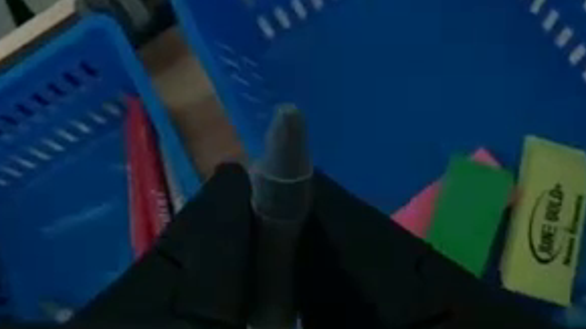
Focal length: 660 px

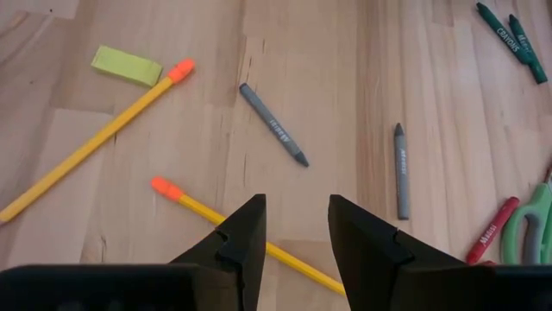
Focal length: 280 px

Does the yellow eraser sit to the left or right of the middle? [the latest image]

left

